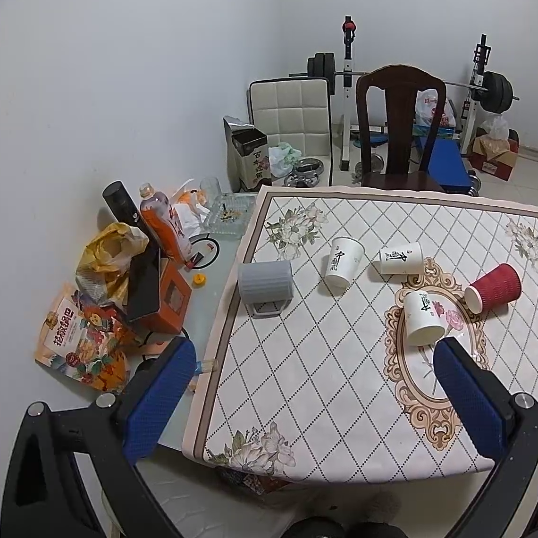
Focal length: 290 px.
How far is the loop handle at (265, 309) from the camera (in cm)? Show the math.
Physical span ≈ 8.1 cm
Endpoints: (248, 312), (286, 307)
Span in pixels = √((286 − 248)² + (312 − 307)²) = 38 px
Distance from the camera = focal length × physical span ÷ span in pixels = 290 × 8.1 ÷ 38 = 61.8 cm
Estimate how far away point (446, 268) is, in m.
0.624
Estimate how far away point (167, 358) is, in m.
0.093
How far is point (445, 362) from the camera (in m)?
0.103
